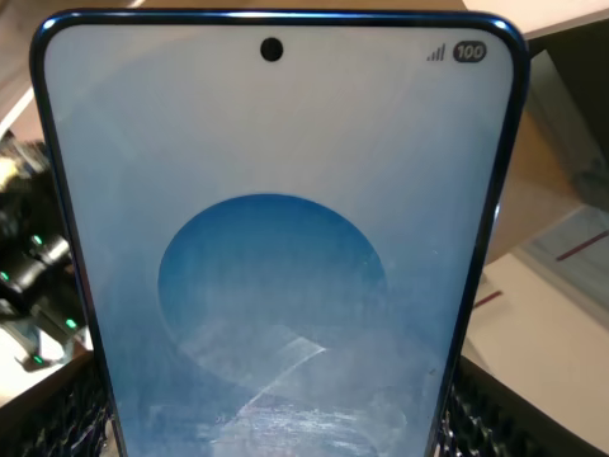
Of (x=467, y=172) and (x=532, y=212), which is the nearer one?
(x=467, y=172)

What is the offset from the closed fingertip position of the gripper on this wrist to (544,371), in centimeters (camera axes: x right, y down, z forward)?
(140.7, 80.0, 238.4)

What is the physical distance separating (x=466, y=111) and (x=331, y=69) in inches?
0.86

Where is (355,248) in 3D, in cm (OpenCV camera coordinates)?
(0.9, 0.3, 7.4)

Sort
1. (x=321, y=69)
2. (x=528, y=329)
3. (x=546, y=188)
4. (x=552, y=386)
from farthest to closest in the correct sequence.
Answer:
1. (x=528, y=329)
2. (x=552, y=386)
3. (x=546, y=188)
4. (x=321, y=69)

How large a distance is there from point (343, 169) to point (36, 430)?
65 mm

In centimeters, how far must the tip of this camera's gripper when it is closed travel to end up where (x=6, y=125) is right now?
62.6

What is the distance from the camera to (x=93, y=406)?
8.2cm

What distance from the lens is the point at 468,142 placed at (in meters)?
0.067

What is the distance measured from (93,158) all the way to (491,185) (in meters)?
0.066

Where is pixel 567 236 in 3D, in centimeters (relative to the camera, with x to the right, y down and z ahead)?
(168.5, 5.3, 273.8)

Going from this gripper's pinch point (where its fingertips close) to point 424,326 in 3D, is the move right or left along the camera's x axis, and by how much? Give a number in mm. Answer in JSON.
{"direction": "right", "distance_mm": 30}

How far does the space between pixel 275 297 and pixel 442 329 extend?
3.3 centimetres

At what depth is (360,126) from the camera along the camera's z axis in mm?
65

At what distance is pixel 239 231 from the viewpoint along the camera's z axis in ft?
0.236

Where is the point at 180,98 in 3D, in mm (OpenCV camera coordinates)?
(-19, -20, 63)

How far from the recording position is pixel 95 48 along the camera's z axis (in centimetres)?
6.0

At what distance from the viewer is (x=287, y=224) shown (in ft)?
0.235

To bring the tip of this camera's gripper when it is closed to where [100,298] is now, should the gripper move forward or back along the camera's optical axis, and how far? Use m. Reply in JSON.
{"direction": "back", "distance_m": 0.019}

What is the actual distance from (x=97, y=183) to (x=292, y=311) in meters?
0.042

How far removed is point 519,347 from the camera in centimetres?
262.3

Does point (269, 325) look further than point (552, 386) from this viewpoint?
No

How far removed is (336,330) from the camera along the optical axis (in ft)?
0.265

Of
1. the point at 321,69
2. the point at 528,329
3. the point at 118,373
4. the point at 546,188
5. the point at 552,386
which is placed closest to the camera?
the point at 321,69

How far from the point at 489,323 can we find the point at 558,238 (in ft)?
2.354

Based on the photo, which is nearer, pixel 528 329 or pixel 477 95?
pixel 477 95

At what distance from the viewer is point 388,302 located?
7.8 cm
